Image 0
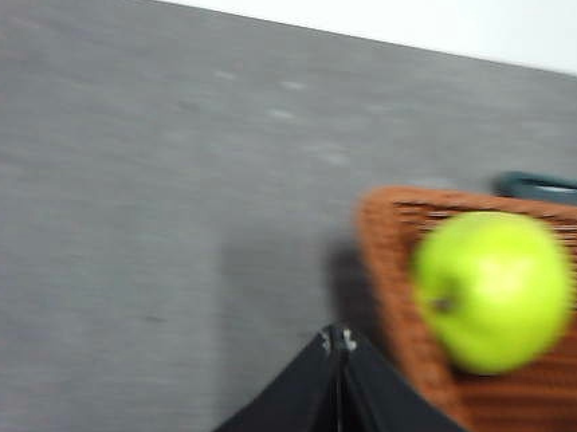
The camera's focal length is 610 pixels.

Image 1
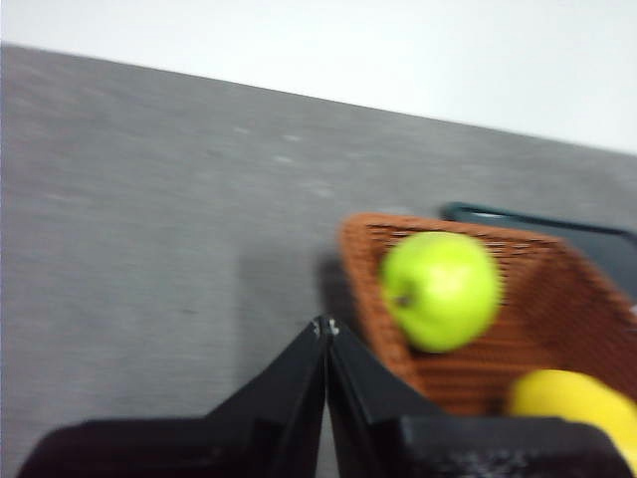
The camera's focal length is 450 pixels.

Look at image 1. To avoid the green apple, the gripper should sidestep left.
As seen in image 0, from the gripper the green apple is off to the right.
